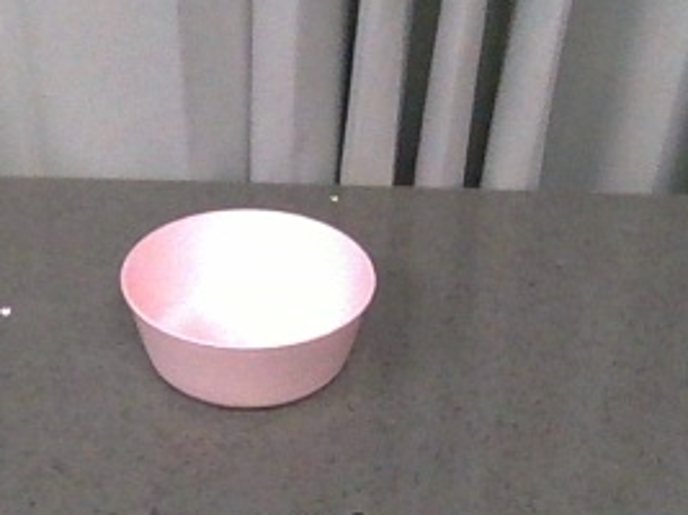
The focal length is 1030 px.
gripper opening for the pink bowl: 11.1 centimetres.
